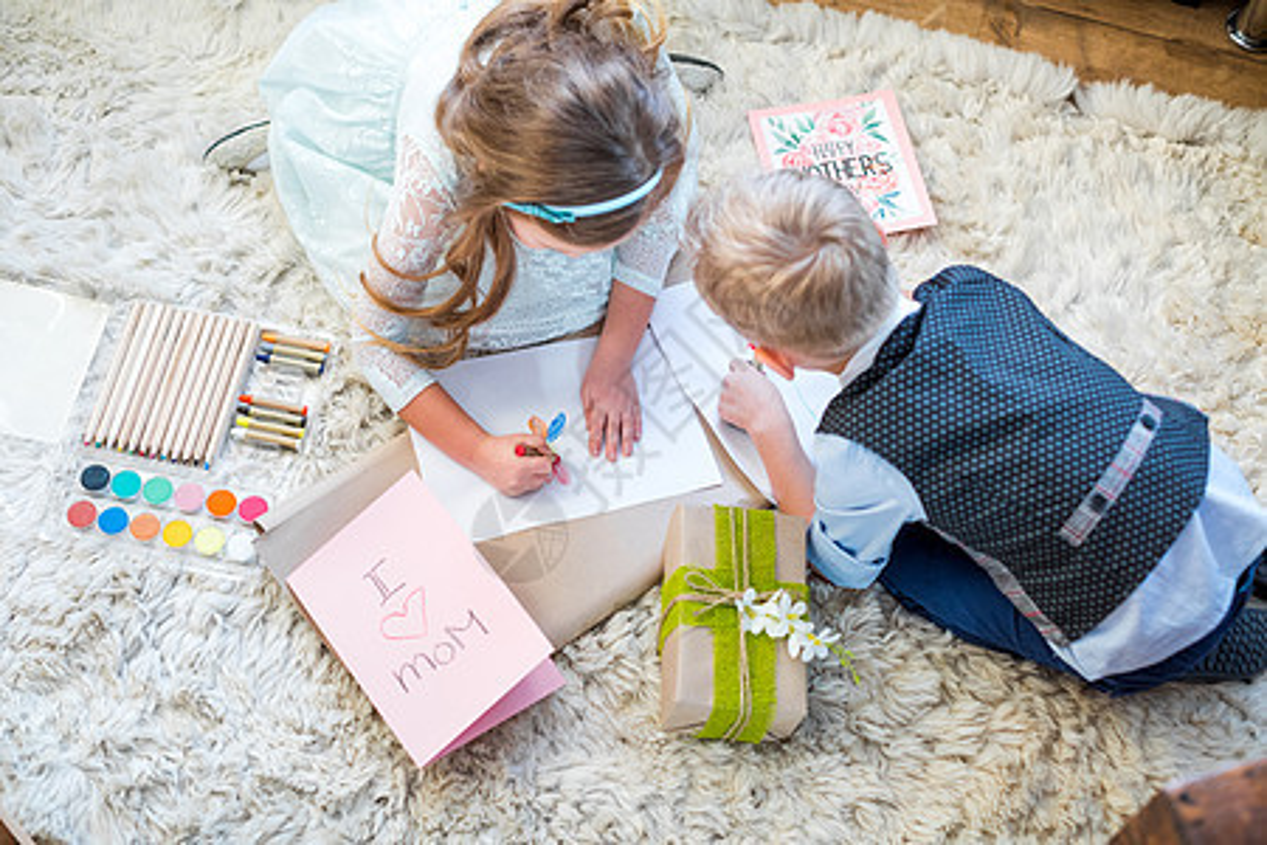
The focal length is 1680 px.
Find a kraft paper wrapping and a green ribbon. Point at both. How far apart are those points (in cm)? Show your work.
Kraft paper wrapping: pixel (522, 561), depth: about 177.1 cm
Green ribbon: pixel (725, 621), depth: about 168.3 cm
Gap across the image: about 21.6 cm
Depth gap = 177.1 - 168.3 = 8.8 cm
Straight-line distance = sqrt(gap across the image^2 + depth gap^2) = sqrt(21.6^2 + 8.8^2) = 23.3 cm
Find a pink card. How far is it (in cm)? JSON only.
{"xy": [423, 623], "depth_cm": 171.5}
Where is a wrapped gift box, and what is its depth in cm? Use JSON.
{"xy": [710, 623], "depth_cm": 167.8}
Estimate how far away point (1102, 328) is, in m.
1.940
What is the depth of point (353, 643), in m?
1.713
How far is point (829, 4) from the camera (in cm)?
214.5
